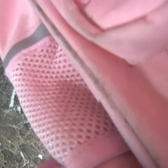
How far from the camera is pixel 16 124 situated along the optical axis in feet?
0.570

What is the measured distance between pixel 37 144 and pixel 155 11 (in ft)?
0.476

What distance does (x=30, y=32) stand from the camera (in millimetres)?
101

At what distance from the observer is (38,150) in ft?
0.518

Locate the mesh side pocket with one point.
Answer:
(56, 105)

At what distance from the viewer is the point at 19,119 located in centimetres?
17.1

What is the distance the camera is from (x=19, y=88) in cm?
9.7

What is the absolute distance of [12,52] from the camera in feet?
0.334

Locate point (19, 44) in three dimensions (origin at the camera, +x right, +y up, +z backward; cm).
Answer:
(-4.1, 2.3, -10.2)

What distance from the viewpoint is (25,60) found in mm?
96

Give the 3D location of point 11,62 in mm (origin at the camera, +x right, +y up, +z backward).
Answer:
(-46, 12, -99)

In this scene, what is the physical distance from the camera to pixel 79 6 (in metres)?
0.078
